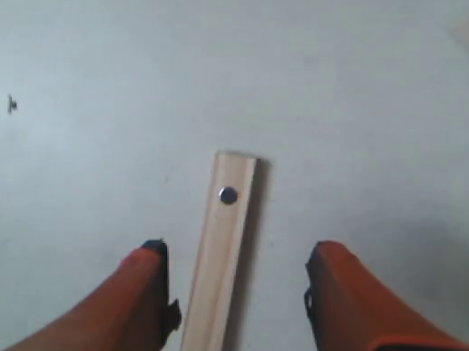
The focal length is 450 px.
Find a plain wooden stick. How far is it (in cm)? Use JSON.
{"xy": [202, 341], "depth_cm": 18.2}
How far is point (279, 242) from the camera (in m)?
0.18
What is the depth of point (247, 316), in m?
0.18
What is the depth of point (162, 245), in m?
0.11
